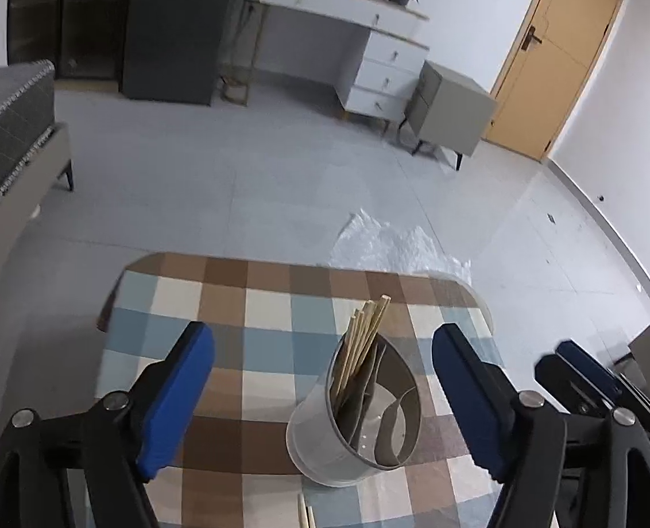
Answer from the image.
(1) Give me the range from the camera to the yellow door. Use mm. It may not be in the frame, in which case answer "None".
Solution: Around 1920 millimetres.
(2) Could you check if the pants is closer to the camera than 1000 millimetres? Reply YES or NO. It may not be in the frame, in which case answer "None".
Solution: None
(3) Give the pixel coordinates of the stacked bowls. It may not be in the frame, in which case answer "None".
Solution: None
